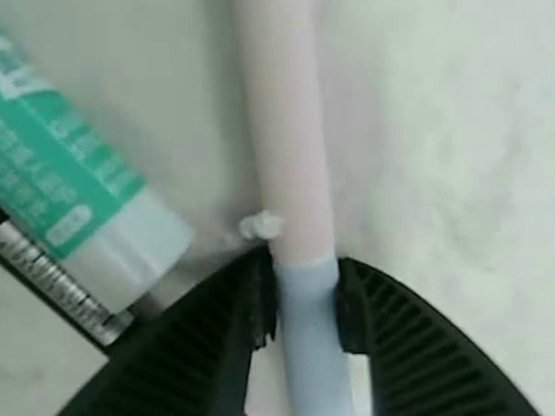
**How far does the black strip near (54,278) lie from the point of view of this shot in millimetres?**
116 mm.

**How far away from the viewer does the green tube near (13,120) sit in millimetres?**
104 mm.

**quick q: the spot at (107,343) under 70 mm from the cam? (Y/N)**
N.

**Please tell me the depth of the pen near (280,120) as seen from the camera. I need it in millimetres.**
119 mm.

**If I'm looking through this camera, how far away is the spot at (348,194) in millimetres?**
129 mm.

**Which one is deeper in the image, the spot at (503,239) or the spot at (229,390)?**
The spot at (503,239).

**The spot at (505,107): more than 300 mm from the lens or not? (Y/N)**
N.

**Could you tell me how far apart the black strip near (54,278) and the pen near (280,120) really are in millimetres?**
49 mm.

